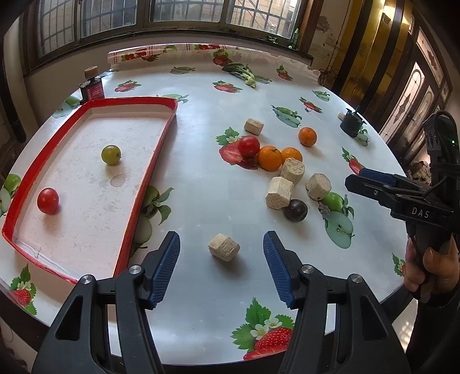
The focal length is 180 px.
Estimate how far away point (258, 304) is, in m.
0.136
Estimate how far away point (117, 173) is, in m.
0.197
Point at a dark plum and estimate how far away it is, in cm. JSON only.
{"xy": [295, 210], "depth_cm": 18.0}
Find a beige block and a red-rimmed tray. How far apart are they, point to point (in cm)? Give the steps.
Beige block: at (223, 246), depth: about 14.6 cm
Red-rimmed tray: at (143, 184), depth: about 16.2 cm
Offset in the image plane: about 9.5 cm
Depth offset = 16.2 - 14.6 = 1.6 cm
Straight-line distance = sqrt(offset in the image plane^2 + depth offset^2) = sqrt(9.5^2 + 1.6^2) = 9.6 cm
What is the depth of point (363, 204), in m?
0.235
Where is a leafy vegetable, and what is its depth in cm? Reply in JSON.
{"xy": [244, 73], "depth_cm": 46.5}
